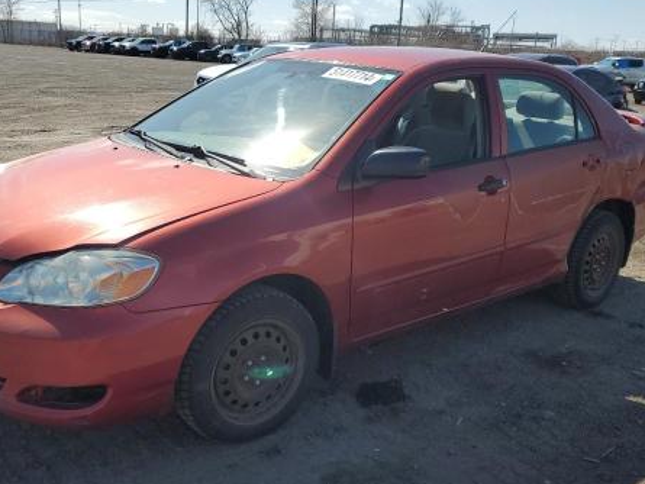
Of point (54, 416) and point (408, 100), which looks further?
point (408, 100)

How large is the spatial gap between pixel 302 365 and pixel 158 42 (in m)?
61.5

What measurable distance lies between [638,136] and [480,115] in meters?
1.74

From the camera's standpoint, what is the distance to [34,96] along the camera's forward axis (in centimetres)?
1894

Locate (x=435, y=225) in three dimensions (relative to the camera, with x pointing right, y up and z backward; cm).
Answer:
(58, 8, -378)

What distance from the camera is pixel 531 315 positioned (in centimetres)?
507

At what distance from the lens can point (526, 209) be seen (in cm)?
436

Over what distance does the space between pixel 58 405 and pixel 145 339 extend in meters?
0.44

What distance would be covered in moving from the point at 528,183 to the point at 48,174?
2.67 m

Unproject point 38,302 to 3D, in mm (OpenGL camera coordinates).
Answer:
(-1074, -227, -2684)

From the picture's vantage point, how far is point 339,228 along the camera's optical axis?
3.32 meters

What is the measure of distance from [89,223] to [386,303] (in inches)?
60.1

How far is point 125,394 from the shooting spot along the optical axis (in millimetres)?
2763

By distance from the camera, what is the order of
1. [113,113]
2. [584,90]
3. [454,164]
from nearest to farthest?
1. [454,164]
2. [584,90]
3. [113,113]

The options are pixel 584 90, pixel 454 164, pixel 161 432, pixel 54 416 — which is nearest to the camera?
pixel 54 416

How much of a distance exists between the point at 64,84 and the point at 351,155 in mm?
22316

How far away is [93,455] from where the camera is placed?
3.07 meters

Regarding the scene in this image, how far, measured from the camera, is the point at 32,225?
2.92 metres

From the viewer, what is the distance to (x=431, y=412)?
3673 mm

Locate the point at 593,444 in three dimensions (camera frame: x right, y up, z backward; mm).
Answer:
(1278, -957, -3505)

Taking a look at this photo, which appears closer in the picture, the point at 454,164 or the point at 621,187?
the point at 454,164

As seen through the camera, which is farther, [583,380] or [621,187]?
[621,187]

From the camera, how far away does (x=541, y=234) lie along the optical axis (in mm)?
4545
